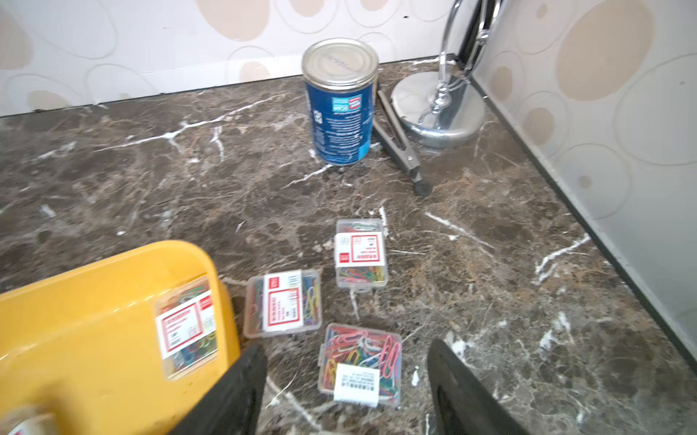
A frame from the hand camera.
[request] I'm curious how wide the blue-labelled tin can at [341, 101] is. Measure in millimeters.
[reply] 74 mm
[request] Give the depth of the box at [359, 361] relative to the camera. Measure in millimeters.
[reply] 208 mm
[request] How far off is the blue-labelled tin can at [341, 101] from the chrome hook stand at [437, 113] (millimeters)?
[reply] 177 mm
